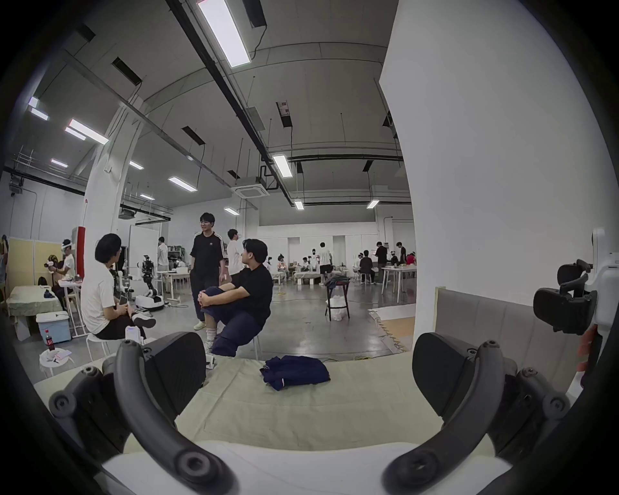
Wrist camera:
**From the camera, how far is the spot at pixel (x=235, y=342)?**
about 3.7 feet

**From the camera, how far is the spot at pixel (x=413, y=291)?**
about 15.3 feet

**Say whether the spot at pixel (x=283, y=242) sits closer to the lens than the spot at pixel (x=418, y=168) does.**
no

